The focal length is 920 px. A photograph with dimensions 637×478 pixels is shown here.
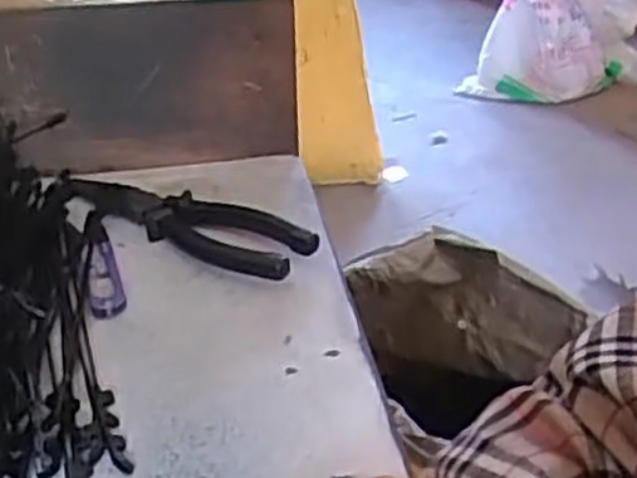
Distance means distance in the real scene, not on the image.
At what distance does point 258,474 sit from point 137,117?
0.300m

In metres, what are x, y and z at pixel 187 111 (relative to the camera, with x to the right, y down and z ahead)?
(-0.087, -0.085, 0.622)

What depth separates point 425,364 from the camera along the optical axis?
3.100ft

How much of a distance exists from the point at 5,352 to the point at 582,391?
0.265 metres

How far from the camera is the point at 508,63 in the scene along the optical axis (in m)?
2.527

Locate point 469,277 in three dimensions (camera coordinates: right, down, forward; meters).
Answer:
(0.147, 0.037, 0.883)

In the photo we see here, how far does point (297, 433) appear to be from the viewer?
41.9 centimetres

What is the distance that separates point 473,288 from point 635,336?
574 mm

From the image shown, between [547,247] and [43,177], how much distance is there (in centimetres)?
144.5

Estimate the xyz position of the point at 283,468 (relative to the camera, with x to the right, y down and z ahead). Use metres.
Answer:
(-0.015, 0.100, 0.401)

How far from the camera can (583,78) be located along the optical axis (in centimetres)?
262.2

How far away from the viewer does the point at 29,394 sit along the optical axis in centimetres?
41.5

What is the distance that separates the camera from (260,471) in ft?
1.315

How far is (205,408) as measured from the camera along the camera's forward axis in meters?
0.430

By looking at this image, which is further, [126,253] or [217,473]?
[126,253]

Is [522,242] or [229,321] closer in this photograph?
[229,321]

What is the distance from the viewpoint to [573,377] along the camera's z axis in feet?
0.992

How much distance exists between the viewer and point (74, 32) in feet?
1.925

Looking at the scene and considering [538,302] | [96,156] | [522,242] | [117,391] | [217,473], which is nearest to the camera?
[217,473]

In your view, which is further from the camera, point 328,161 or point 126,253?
point 328,161

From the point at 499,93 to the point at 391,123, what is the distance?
0.402m

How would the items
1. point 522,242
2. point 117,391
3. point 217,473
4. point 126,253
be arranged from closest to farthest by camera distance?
1. point 217,473
2. point 117,391
3. point 126,253
4. point 522,242

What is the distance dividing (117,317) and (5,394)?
90 millimetres
